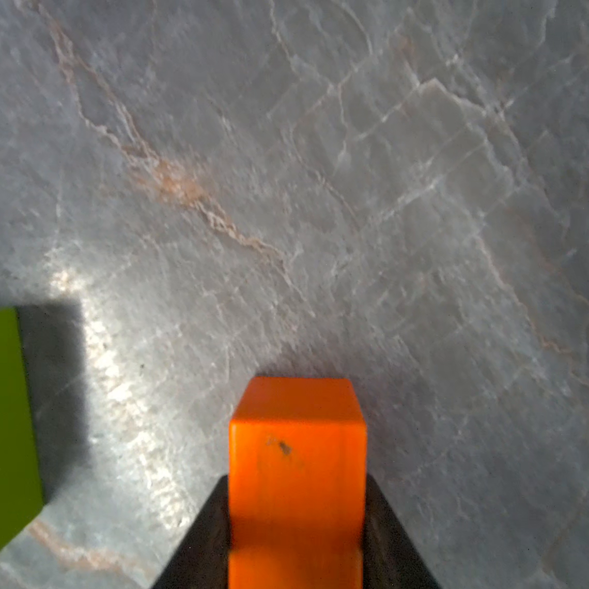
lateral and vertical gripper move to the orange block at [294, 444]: Right 0.0cm, up 2.9cm.
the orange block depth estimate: 7.4cm.
